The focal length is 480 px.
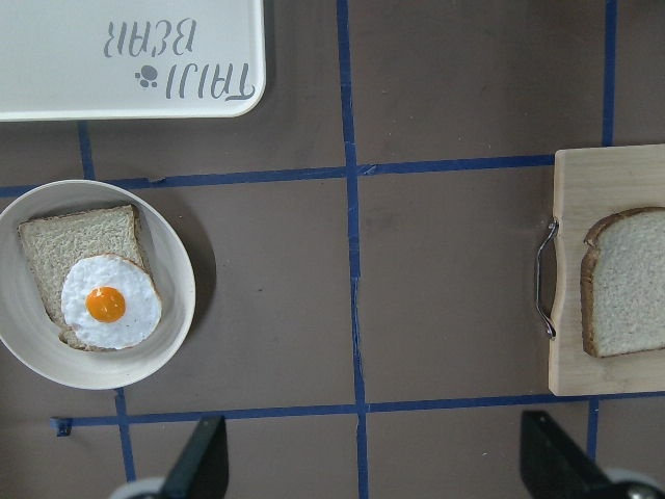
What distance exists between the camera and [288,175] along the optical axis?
44.9 cm

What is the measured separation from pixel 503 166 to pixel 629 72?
138 millimetres

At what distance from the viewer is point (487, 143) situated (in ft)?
1.453

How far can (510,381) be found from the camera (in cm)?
48.5

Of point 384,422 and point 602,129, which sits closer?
point 602,129

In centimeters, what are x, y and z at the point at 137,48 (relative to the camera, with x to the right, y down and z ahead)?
(-18.0, -17.7, 42.9)

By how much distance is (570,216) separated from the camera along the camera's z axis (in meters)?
0.441

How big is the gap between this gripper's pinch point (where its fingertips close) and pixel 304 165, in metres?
0.320

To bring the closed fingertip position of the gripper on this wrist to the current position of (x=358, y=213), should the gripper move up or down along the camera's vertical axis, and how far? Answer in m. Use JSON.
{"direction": "up", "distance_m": 0.091}

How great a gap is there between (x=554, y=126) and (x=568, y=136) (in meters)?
0.017

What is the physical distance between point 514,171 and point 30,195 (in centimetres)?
44.0

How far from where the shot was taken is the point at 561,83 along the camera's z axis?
433 mm

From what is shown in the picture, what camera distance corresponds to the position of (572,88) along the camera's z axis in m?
0.434

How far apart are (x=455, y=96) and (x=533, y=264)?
0.580 feet

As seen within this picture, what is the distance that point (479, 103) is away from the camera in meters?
0.437

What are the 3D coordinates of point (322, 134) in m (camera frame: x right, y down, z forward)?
(-0.015, -0.103, 0.442)

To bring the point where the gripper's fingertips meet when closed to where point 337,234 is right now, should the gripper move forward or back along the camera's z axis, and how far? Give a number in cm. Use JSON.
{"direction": "forward", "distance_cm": 29.9}

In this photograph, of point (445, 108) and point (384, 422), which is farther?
point (384, 422)

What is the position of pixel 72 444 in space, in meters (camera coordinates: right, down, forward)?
(-0.278, 0.207, 0.499)

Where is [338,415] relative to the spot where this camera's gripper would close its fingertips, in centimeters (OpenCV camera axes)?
(-1.1, 11.3, 33.2)

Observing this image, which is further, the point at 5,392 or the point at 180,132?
the point at 5,392

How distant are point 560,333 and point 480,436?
0.135m

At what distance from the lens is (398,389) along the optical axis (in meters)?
0.486

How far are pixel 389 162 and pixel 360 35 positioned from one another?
11.5 cm

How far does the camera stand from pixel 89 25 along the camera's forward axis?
42.5cm
